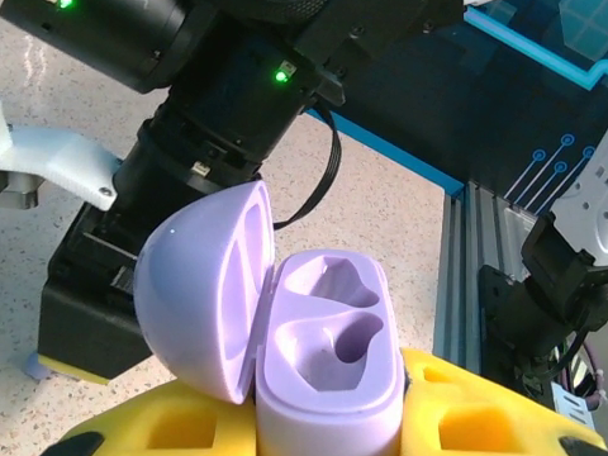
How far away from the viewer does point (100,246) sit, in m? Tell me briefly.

That's 0.205 m.

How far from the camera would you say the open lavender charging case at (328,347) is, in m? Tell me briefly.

Depth: 0.072 m.

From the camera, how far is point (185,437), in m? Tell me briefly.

The camera is 0.071 m from point (185,437).

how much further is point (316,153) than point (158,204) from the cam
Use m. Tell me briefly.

by 0.395 m

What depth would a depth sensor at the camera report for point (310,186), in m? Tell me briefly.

Somewhere near 0.560 m.

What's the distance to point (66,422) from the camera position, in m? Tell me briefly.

Maybe 0.283 m.

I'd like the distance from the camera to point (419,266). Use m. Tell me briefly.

Around 0.532 m.

